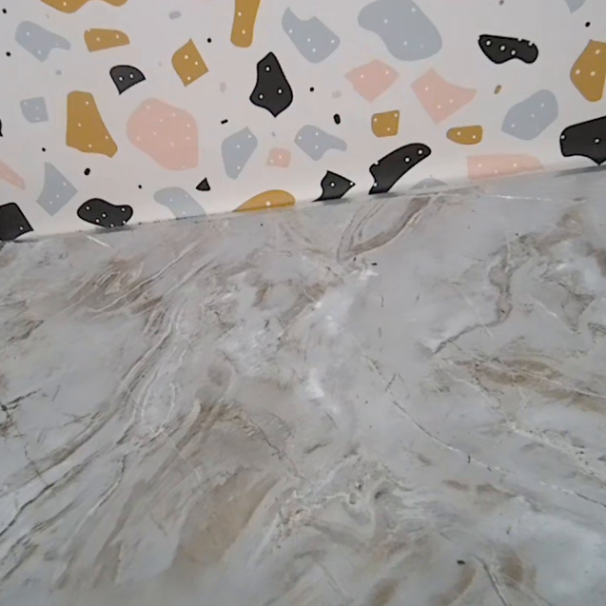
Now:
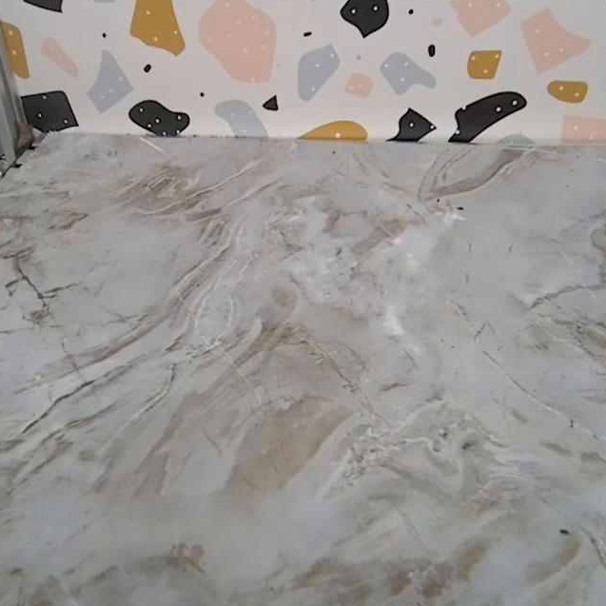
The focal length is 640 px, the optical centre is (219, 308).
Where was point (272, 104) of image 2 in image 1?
[204, 185]
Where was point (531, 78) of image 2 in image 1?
[430, 129]
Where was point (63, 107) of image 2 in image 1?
[16, 217]
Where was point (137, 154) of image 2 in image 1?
[86, 253]
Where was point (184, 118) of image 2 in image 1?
[127, 209]
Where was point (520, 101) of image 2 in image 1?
[425, 149]
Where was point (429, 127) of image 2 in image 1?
[348, 183]
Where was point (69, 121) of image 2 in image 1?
[24, 227]
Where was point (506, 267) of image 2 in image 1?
[415, 316]
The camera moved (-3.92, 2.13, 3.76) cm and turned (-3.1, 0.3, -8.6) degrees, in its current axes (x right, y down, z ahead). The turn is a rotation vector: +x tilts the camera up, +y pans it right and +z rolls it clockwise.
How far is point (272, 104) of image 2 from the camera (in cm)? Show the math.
Match in image 1: (204, 185)
Lens distortion: small, but non-square pixels can throw off triangulation
Estimated depth ≈ 49.2 cm
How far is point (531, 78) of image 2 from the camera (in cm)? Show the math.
Match in image 1: (430, 129)
Lens distortion: small, but non-square pixels can throw off triangulation
Estimated depth ≈ 44.7 cm
